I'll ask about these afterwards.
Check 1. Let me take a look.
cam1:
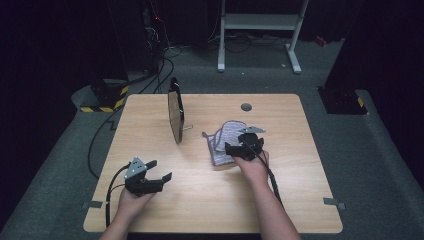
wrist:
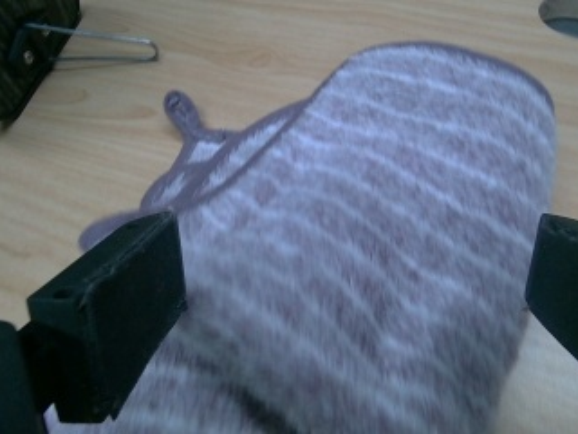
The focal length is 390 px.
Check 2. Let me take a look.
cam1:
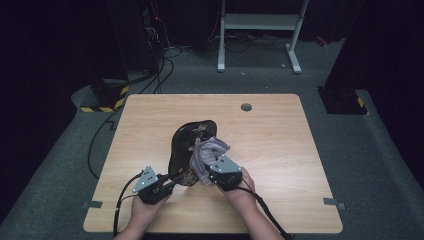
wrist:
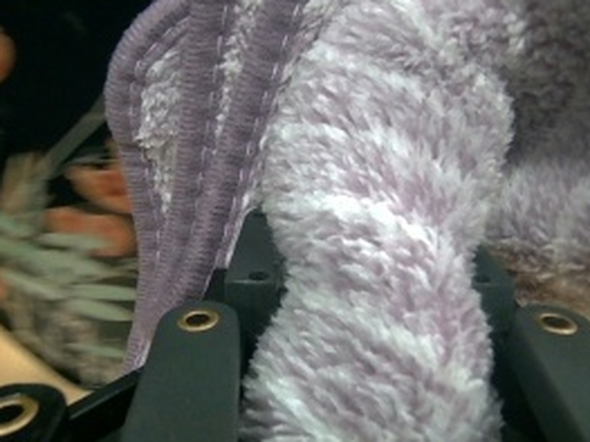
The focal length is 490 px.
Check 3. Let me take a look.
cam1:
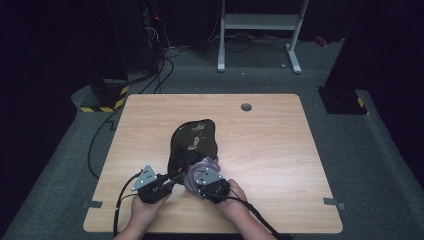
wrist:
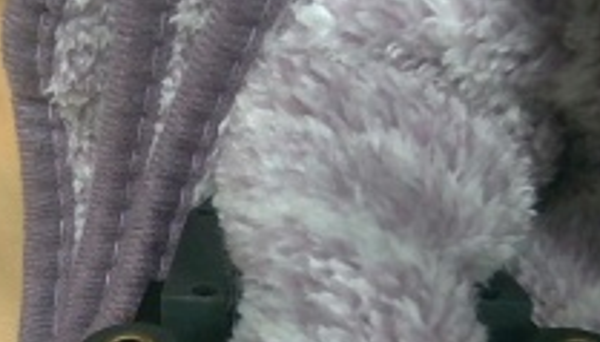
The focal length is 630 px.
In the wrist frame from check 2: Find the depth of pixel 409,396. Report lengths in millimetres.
It's roughly 61 millimetres from the lens.
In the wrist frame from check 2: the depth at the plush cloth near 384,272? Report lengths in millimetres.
That's 69 millimetres.
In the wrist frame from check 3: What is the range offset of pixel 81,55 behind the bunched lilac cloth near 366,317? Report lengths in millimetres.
Just about 26 millimetres.
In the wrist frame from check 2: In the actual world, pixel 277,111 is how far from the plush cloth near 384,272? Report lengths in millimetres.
It comes to 35 millimetres.
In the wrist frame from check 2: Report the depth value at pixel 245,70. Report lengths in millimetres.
Depth: 84 millimetres.
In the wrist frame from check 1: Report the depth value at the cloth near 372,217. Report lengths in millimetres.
It's roughly 127 millimetres from the lens.
